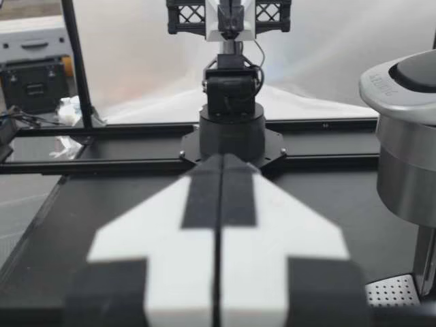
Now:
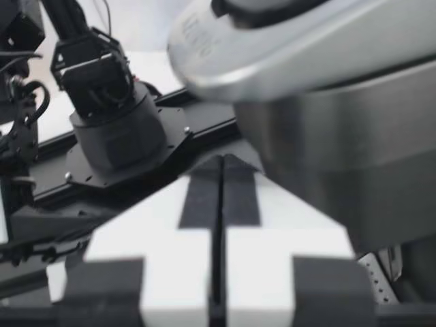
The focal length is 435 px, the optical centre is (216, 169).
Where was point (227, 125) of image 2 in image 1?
[318, 158]
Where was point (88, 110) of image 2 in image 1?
[218, 111]
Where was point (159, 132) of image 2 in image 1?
[263, 145]
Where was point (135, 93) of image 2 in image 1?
[255, 110]
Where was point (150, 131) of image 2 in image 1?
[257, 142]
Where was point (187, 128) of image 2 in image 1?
[284, 149]
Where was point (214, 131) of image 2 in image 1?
[304, 159]
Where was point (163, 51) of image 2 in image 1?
[275, 85]
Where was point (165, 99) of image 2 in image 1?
[269, 122]
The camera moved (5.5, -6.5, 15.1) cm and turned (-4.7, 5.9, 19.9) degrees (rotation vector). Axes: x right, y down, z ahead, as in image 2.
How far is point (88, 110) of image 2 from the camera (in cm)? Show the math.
In image 1: (218, 111)
Lens distortion: small
Corrected for the turn = (218, 111) rotated by (4.7, -5.9, -19.9) degrees = (147, 85)
Shift in x = 147 - 88 = 59 px
Pixels from centre = 147 - 216 = -69 px
Depth = (focal length * move right - pixels from centre * move ahead) / shift = (435 * 5.5 - (-69) * 15.1) / 59 = (2392.5 - (-1041.9)) / 59 = 3434.4 / 59 = 58.2 cm
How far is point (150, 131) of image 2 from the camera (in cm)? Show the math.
In image 1: (257, 142)
Lens distortion: small
Corrected for the turn = (257, 142) rotated by (4.7, -5.9, -19.9) degrees = (195, 102)
Shift in x = 195 - 150 = 45 px
Pixels from centre = 195 - 216 = -21 px
Depth = (focal length * move right - pixels from centre * move ahead) / shift = (435 * 5.5 - (-21) * 15.1) / 45 = (2392.5 - (-317.1)) / 45 = 2709.6 / 45 = 60.2 cm
